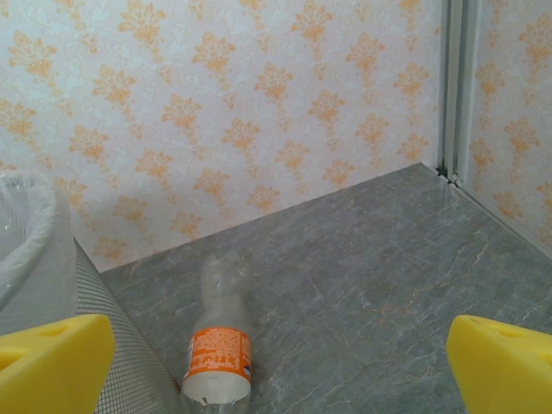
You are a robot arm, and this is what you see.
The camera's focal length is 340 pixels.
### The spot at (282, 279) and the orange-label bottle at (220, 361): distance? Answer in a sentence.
Taking depth into account, the spot at (282, 279) and the orange-label bottle at (220, 361) are 0.172 m apart.

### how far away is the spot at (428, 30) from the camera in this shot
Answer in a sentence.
Relative to the camera, the spot at (428, 30) sits at a depth of 0.499 m.

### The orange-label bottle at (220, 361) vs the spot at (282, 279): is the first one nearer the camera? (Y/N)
Y

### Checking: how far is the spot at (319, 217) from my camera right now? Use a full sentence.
The distance from the camera to the spot at (319, 217) comes out to 0.573 m.

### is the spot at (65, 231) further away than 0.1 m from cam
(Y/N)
Y

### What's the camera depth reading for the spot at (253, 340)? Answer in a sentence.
In this image, the depth of the spot at (253, 340) is roughly 0.419 m.

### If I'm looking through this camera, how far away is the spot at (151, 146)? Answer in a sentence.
The spot at (151, 146) lies at roughly 0.511 m from the camera.

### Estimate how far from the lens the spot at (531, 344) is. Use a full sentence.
The distance from the camera to the spot at (531, 344) comes out to 0.072 m.

